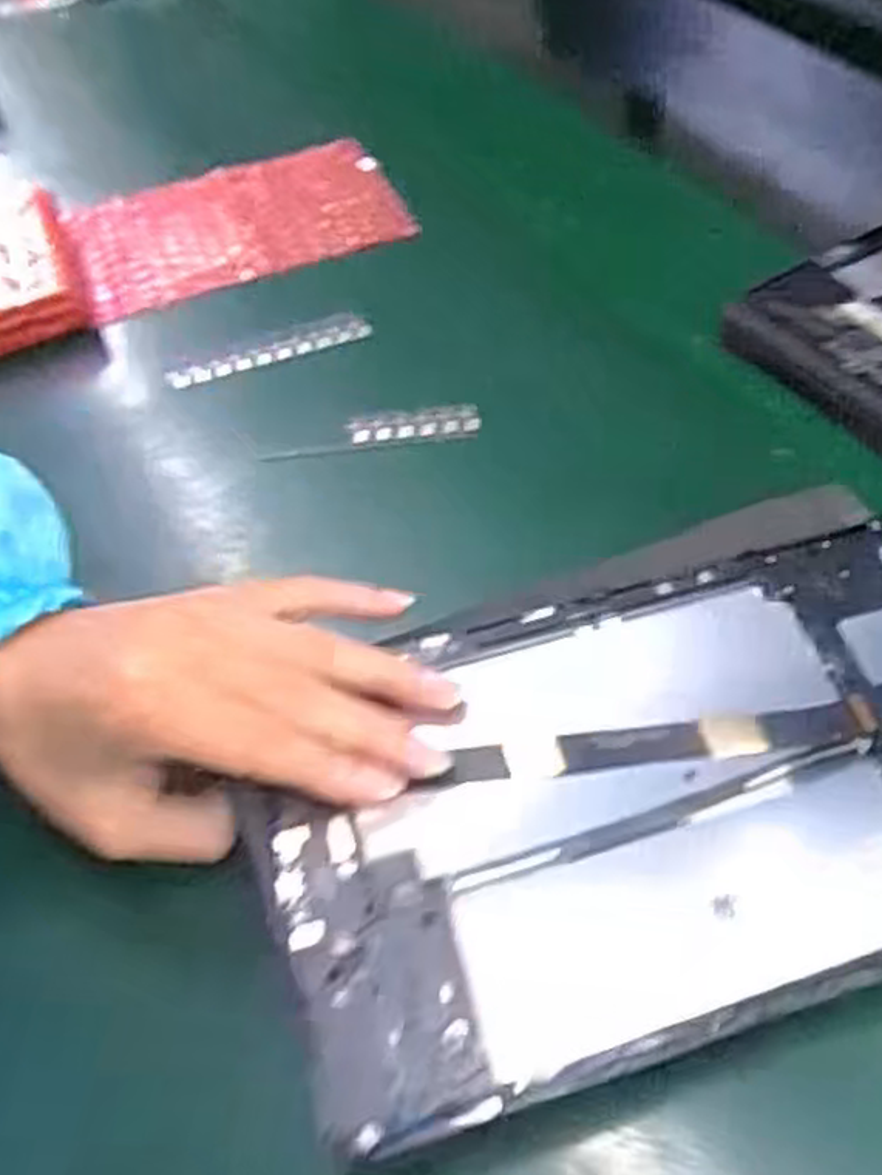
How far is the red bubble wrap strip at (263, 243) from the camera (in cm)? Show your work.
Edges: (80, 272), (392, 184)
Physical span ~ 18.4 cm
Span in pixels = sqrt((392 - 80)**2 + (272 - 184)**2) = 324 px
Focal length ~ 1070 px
Depth = focal length * physical span / span in pixels = 1070 * 18.4 / 324 = 60.8 cm
